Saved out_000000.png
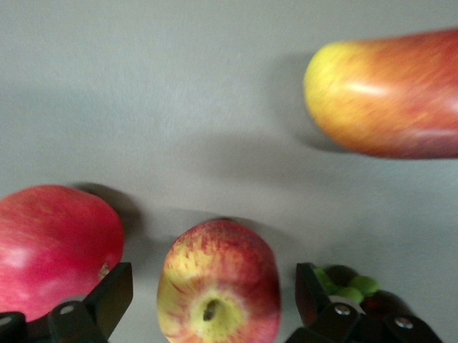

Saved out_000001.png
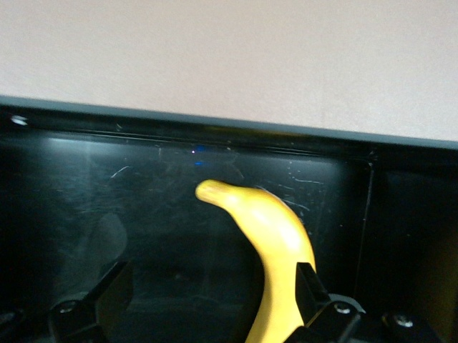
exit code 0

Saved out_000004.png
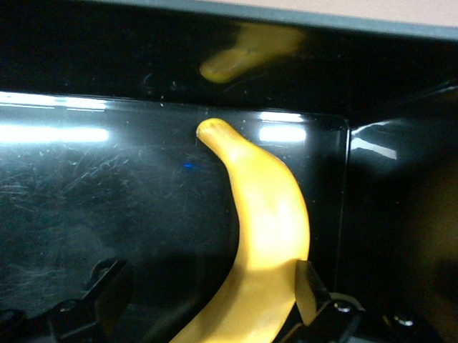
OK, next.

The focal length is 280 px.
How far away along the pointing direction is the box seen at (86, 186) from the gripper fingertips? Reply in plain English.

Approximately 0.6 centimeters.

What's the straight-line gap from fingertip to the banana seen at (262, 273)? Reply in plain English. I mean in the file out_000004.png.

About 3.2 centimeters.

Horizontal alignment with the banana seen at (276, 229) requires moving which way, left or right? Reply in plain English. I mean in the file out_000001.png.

Right, no doubt.

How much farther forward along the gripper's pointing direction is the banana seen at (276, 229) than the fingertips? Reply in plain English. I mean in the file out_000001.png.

Roughly 3.3 centimeters.

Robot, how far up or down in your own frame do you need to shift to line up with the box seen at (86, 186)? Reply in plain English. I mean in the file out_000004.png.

Just 5.5 centimeters up.

